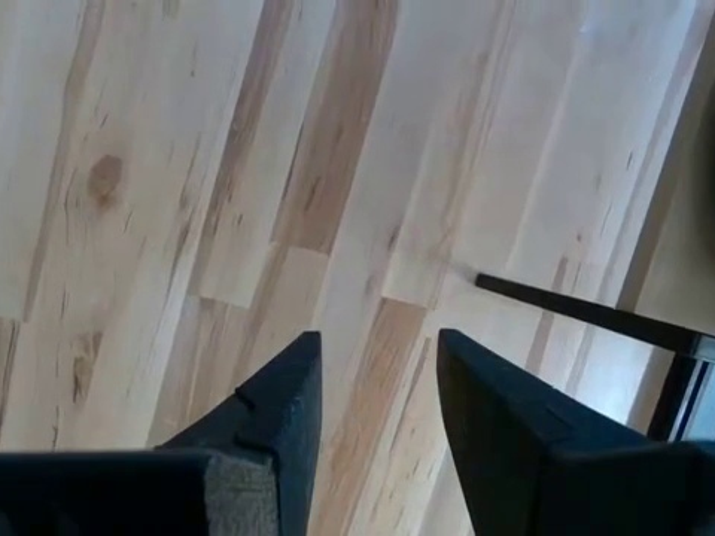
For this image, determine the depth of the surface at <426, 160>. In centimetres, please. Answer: 34.7 centimetres
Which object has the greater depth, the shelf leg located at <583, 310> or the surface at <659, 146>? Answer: the surface at <659, 146>
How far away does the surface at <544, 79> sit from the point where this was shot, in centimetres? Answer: 36.1 centimetres
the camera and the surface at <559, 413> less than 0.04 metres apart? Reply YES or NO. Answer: NO
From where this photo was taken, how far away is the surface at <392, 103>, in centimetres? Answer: 33.4 centimetres
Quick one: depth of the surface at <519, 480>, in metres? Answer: 0.069 metres
